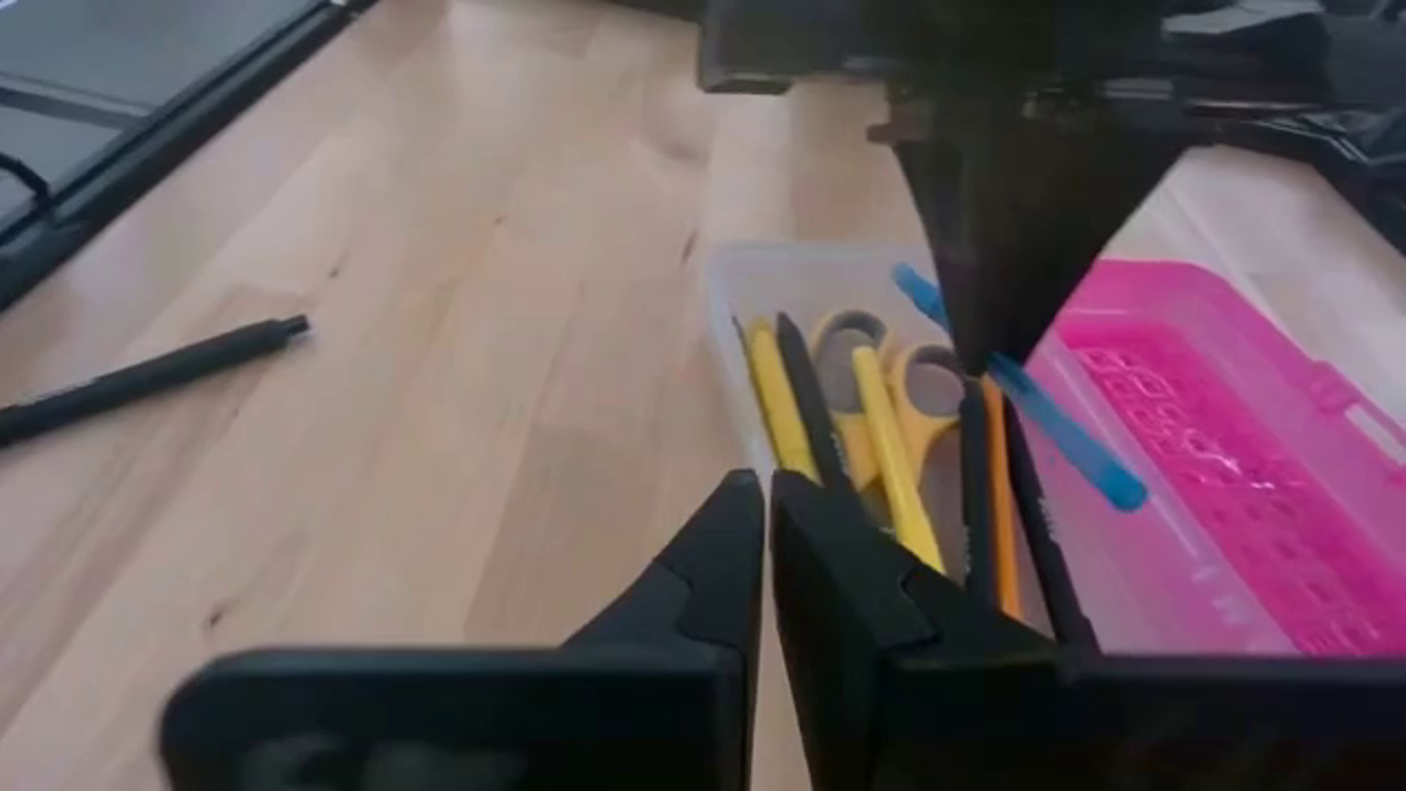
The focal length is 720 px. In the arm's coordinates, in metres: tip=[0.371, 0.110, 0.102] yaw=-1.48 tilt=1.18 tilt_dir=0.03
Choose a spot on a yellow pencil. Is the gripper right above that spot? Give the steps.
Yellow pencil: pixel (763, 352)
Going straight down, the gripper lands at: (675, 769)
Gap right in the image ≈ 0.026 m
Gap up in the image ≈ 0.144 m
Image right, in the arm's axes = (cos(yaw), sin(yaw)) = (cos(-1.48), sin(-1.48)) = (0.091, -0.996)
Image up, in the arm's axes = (-sin(yaw), cos(yaw)) = (0.996, 0.091)
Move = gap right × image right + gap up × image up = 0.026 × (0.091, -0.996) + 0.144 × (0.996, 0.091) = (0.146, -0.013) m
Target = tip + move = (0.371, 0.110) + (0.146, -0.013) = (0.517, 0.097) m
Distance to move = √(0.146² + (-0.013)²) = 0.147 m
Lined up (within 0.02 m)? 0.147 ≥ 0.02, so no
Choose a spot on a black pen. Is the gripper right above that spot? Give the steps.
Black pen: pixel (56, 409)
Going straight down, the gripper lands at: (675, 769)
Gap right in the image ≈ -0.195 m
Gap up in the image ≈ 0.086 m
Image right, in the arm's axes = (cos(yaw), sin(yaw)) = (cos(-1.48), sin(-1.48)) = (0.091, -0.996)
Image up, in the arm's axes = (-sin(yaw), cos(yaw)) = (0.996, 0.091)
Move = gap right × image right + gap up × image up = -0.195 × (0.091, -0.996) + 0.086 × (0.996, 0.091) = (0.068, 0.202) m
Target = tip + move = (0.371, 0.110) + (0.068, 0.202) = (0.439, 0.312) m
Distance to move = √(0.068² + 0.202²) = 0.213 m
Lined up (within 0.02 m)? 0.213 ≥ 0.02, so no
